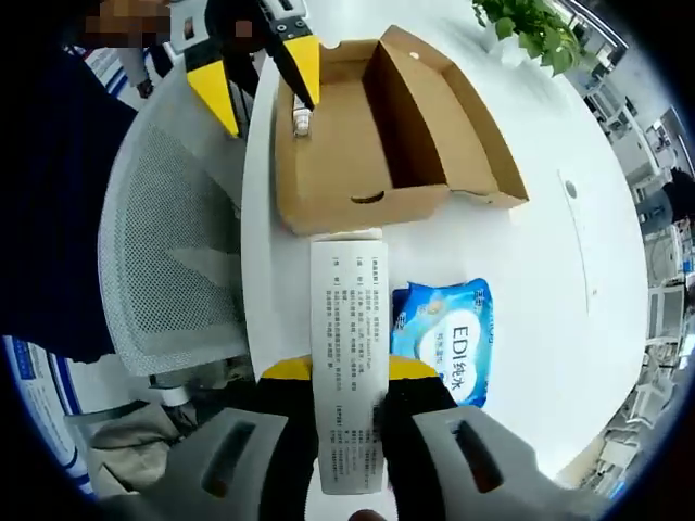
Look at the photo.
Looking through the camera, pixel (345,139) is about 12 in away.
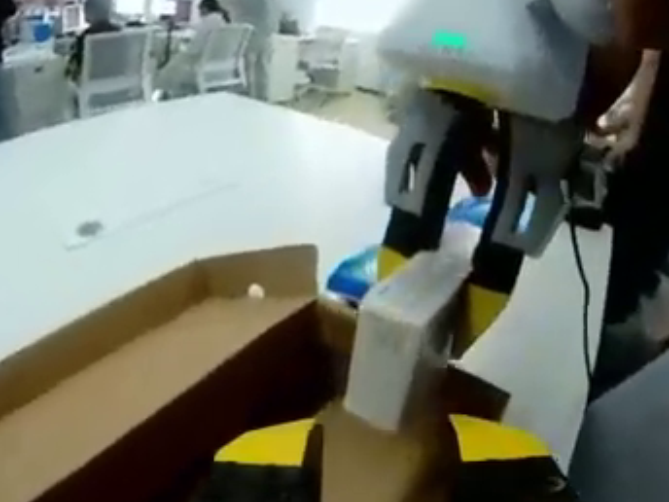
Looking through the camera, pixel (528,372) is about 14 in away.
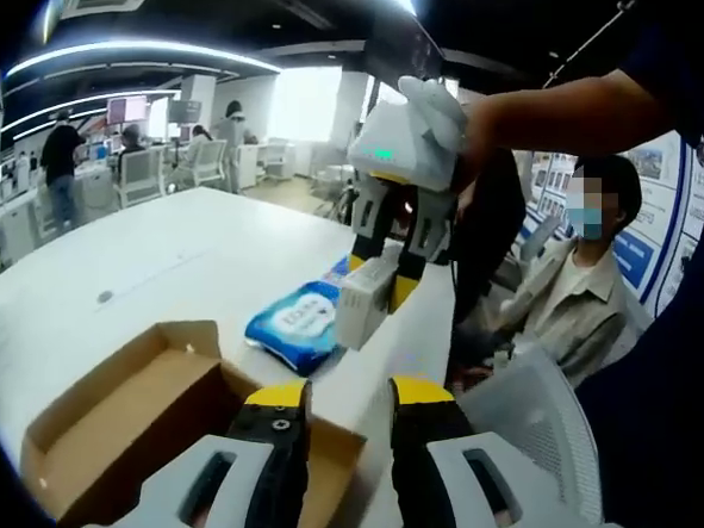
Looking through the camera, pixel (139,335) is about 9 in away.
